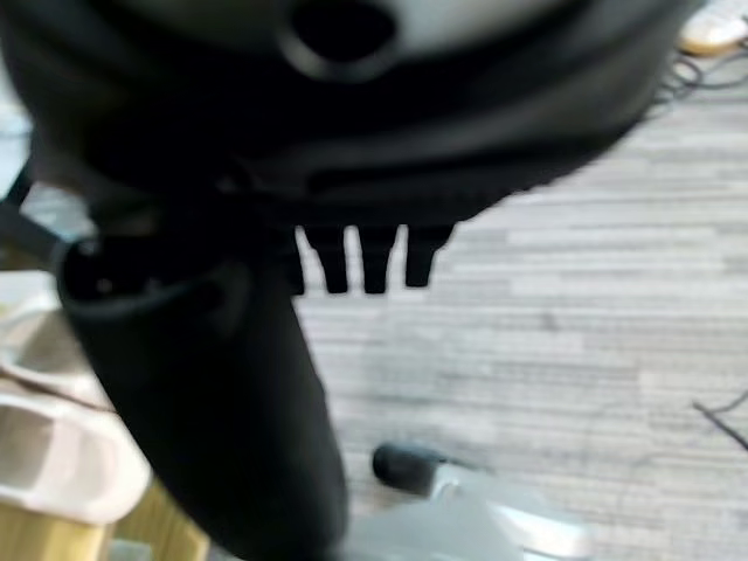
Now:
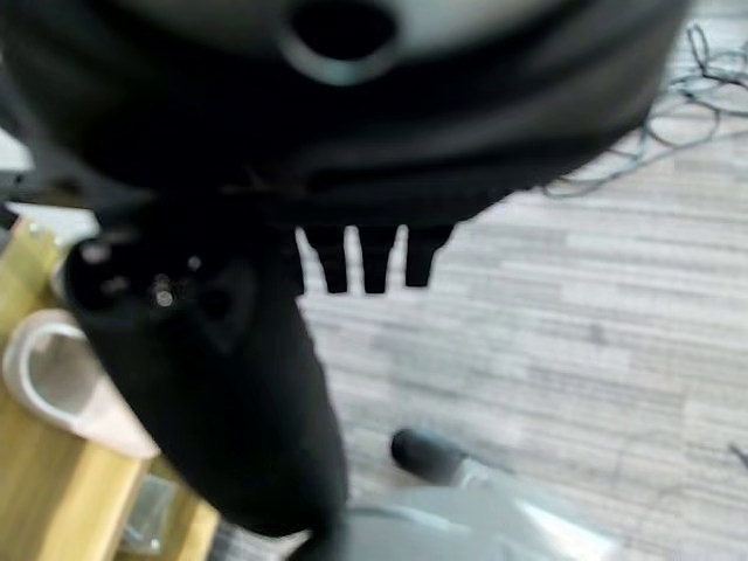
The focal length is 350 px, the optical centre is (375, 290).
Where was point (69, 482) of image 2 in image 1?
[31, 559]
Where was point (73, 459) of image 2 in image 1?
[30, 536]
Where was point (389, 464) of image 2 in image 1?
[373, 483]
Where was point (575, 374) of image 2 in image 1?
[536, 363]
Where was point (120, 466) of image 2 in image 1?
[82, 535]
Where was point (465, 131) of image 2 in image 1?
on the gripper
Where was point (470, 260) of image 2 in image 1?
hidden
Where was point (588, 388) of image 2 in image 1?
[549, 374]
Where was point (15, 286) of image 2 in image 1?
out of view
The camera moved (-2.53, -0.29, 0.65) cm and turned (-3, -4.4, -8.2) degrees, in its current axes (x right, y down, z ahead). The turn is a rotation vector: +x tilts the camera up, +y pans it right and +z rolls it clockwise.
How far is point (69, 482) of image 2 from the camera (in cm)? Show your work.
Same point in image 1: (31, 559)
Lens distortion: too large to triangulate
Depth by eye ~ 36.2 cm
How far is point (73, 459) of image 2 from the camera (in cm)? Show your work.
Same point in image 1: (30, 536)
Lens distortion: too large to triangulate
Depth by eye ~ 37.0 cm
